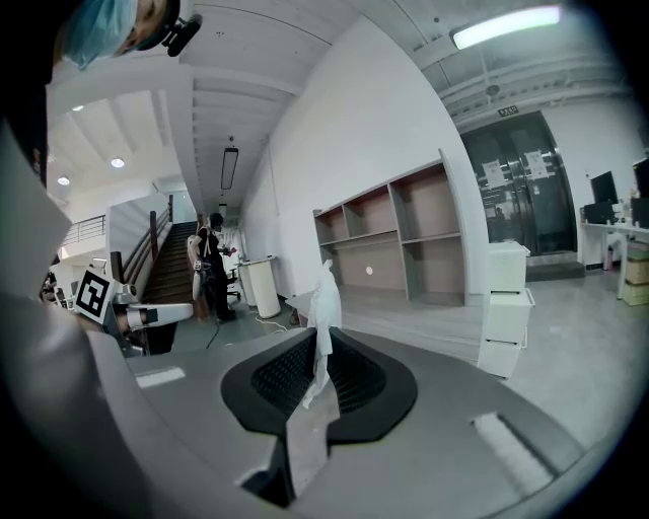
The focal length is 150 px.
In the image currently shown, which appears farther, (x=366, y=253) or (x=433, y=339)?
(x=366, y=253)

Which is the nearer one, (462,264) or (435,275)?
(462,264)

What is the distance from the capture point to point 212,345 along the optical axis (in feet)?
3.885

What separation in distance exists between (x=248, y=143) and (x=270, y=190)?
0.923 metres

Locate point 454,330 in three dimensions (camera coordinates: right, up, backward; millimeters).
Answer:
(384, -227, -337)

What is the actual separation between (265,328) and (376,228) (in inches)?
59.32

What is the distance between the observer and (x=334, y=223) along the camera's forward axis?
1.149 metres

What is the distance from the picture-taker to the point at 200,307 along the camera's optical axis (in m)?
1.933

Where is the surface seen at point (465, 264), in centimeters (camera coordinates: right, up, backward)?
(51.5, -3.7, -43.4)

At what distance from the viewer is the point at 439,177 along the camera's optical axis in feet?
1.760

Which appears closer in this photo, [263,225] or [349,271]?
[349,271]

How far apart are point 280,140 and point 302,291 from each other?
1.966 meters

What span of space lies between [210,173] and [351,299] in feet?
11.282

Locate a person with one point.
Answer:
(213, 269)

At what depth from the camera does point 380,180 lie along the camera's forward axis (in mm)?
790

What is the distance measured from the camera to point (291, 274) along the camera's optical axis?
1.971 metres

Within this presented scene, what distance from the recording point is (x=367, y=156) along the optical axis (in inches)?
32.20

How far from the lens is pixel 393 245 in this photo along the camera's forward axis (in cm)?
79.7
